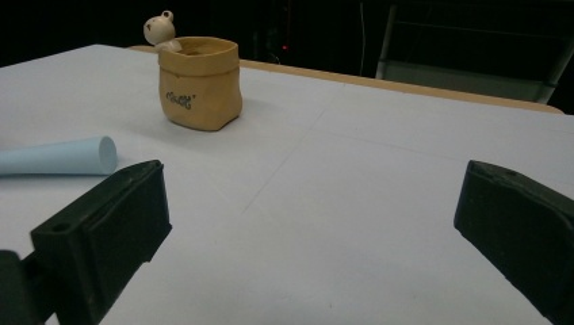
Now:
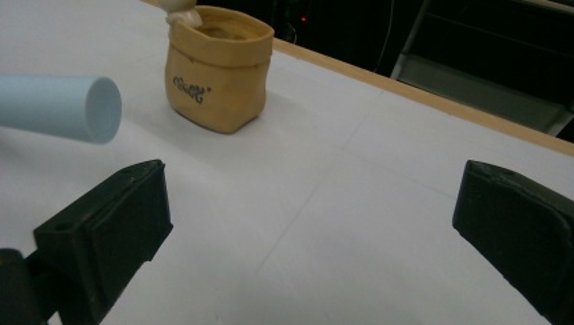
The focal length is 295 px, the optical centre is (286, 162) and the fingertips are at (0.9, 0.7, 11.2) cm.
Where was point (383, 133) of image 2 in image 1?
[345, 113]
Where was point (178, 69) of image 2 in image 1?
[168, 86]
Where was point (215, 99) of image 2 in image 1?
[200, 103]
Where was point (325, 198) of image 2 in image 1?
[296, 162]
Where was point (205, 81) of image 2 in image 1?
[190, 90]
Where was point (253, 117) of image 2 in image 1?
[235, 116]
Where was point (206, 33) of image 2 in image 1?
[185, 54]
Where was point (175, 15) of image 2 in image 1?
[160, 45]
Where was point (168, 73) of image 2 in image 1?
[162, 92]
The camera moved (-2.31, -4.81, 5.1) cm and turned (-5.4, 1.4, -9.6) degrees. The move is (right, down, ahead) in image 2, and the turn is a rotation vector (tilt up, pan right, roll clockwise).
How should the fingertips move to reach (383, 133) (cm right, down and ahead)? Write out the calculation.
Match in image 1: (345, 113)
Lens distortion: small
With the camera's turn undone = (345, 113) rotated by (5.4, -1.4, 9.6) degrees = (348, 95)
Shift in y = 95 − 133 = -38 px
Pixels from centre = 95 − 162 = -67 px
Depth = (focal length × move down − pixels from centre × move ahead) / shift = (295 × (-4.81) − (-67) × 5.1) / (-38) = (-1418.95 − (-341.7)) / (-38) = -1077.25 / (-38) = 28.3 cm
Right of the camera = (x − centre x) × depth / focal length = (383 − 286) × 28.3 / 295 = 9.3 cm
Down from the camera = (y − centre y) × depth / focal length = (133 − 162) × 28.3 / 295 = -2.8 cm
From the fingertips = (right, down, depth) − fingertips = (9.3, -2.8, 28.3) − (0.9, 0.7, 11.2) = (8.4, -3.5, 17.1) cm
Is that point where the fingertips would close? no
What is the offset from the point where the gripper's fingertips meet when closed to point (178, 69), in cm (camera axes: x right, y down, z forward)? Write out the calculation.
Match in image 1: (168, 86)
Lens distortion: small
With the camera's turn undone = (168, 86) rotated by (5.4, -1.4, 9.6) degrees = (173, 34)
Shift in y = 34 − 69 = -35 px
Pixels from centre = 34 − 162 = -128 px
Depth = (focal length × move down − pixels from centre × move ahead) / shift = (295 × (-4.81) − (-128) × 5.1) / (-35) = (-1418.95 − (-652.8)) / (-35) = -766.15 / (-35) = 21.9 cm
Right of the camera = (x − centre x) × depth / focal length = (178 − 286) × 21.9 / 295 = -8.0 cm
Down from the camera = (y − centre y) × depth / focal length = (69 − 162) × 21.9 / 295 = -6.9 cm
From the fingertips = (right, down, depth) − fingertips = (-8.0, -6.9, 21.9) − (0.9, 0.7, 11.2) = (-8.9, -7.6, 10.7) cm
Is that point where the fingertips would close? no
